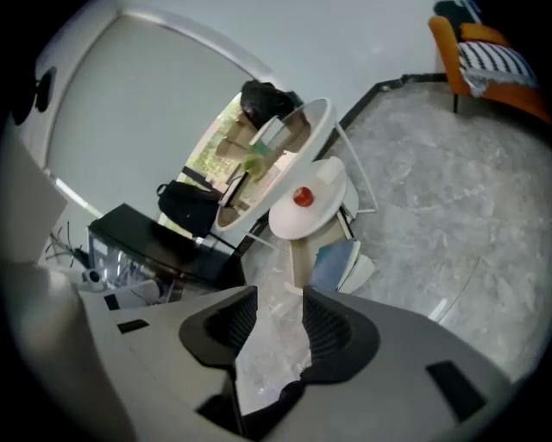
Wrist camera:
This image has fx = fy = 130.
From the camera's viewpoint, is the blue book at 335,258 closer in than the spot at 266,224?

yes

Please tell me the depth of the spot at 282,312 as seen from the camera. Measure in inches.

24.1

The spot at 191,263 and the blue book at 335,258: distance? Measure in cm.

85.5

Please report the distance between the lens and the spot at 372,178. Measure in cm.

59.1

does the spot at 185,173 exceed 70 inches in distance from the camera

no

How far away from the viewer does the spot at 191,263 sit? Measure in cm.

74.2

